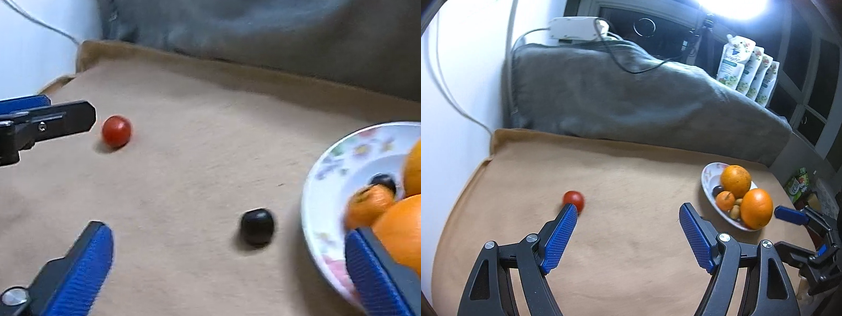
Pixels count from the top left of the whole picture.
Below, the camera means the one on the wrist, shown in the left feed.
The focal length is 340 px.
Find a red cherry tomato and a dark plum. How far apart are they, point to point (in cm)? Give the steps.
Red cherry tomato: pixel (117, 132), depth ≈ 33.1 cm
Dark plum: pixel (257, 227), depth ≈ 22.5 cm
Difference in the image plane ≈ 14.7 cm
Depth difference = 33.1 - 22.5 = 10.6 cm
Total distance = √(difference in the image plane² + depth difference²) = √(14.7² + 10.6²) = 18.1 cm
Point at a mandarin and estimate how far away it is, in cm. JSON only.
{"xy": [370, 206], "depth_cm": 20.2}
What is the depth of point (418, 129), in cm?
25.5
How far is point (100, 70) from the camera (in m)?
0.478
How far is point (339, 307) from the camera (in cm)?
18.4
